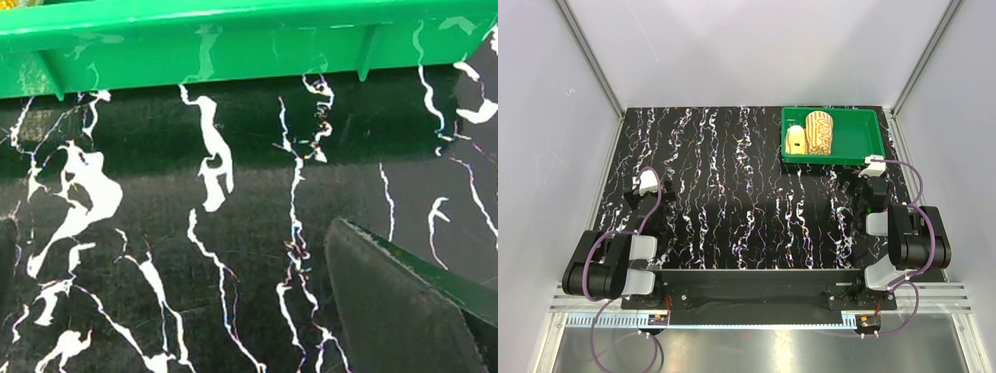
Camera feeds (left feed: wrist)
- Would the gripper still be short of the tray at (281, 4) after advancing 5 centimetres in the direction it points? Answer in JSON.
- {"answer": true}
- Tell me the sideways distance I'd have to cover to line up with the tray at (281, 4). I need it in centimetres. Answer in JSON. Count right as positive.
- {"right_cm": 3.6}
